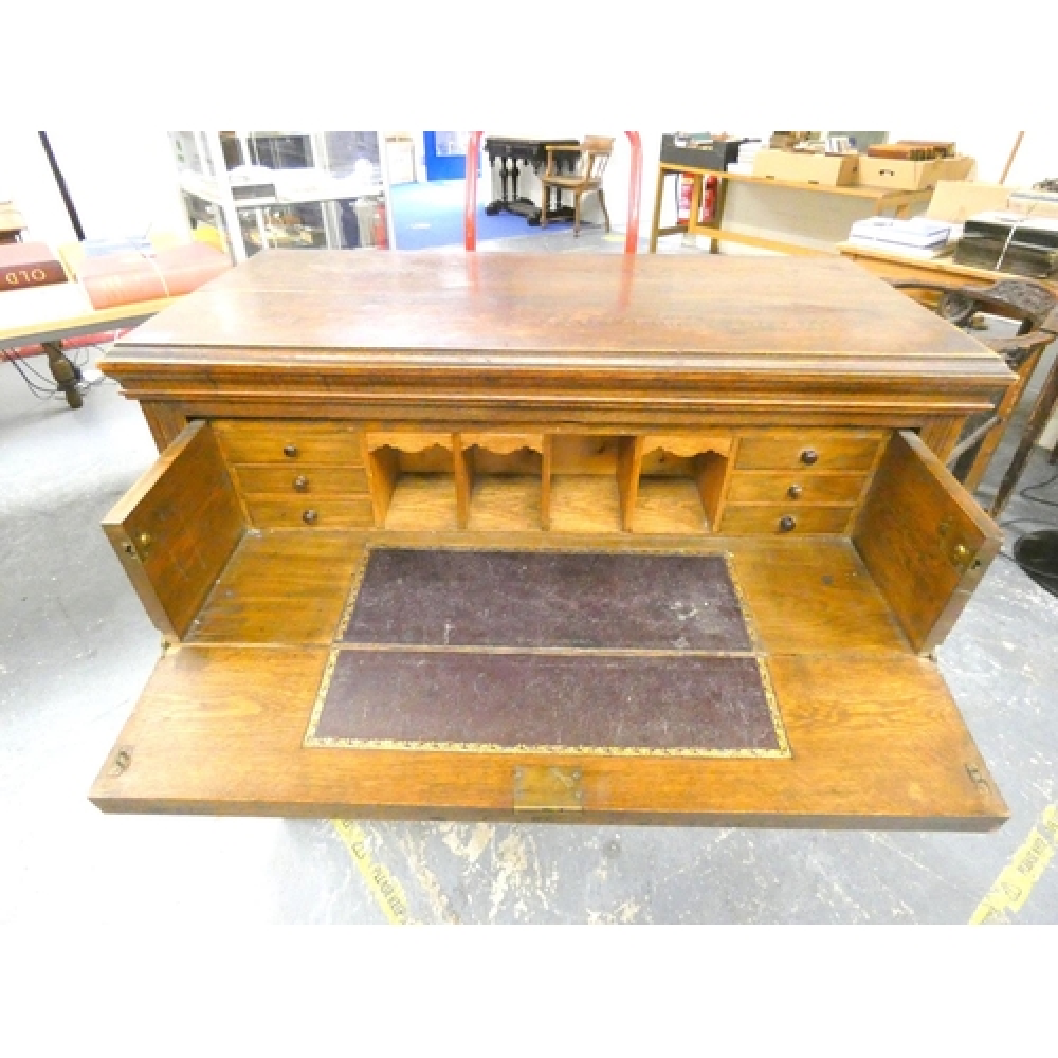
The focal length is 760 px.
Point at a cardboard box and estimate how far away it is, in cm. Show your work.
Pixel: (910, 172)
Edge pixels: (860, 174), (972, 168)
Size in the image = √((972 − 860)² + (174 − 168)²) = 112 px
True size ≈ 41.4 cm
Distance = focal length × true size ÷ size in the image = 760 × 41.4 ÷ 112 = 280.9 cm
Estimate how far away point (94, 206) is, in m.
3.219
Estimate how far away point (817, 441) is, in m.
0.970
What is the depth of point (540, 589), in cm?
100.2
